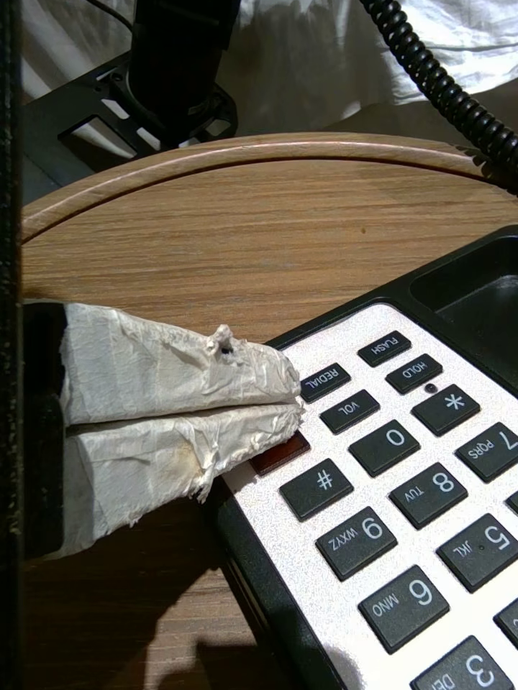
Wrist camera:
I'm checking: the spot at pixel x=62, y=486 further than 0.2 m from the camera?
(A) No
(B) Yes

(A)

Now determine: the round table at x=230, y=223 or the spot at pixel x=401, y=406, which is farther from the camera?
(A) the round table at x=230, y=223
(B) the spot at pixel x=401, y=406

(A)

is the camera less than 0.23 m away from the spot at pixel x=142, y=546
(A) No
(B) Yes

(B)

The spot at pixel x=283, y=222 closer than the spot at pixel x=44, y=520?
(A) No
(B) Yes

(A)

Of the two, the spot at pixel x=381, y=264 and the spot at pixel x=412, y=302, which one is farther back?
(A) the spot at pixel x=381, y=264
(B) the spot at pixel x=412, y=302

(A)

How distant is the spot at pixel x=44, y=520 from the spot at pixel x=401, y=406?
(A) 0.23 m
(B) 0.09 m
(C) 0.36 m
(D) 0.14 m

(B)

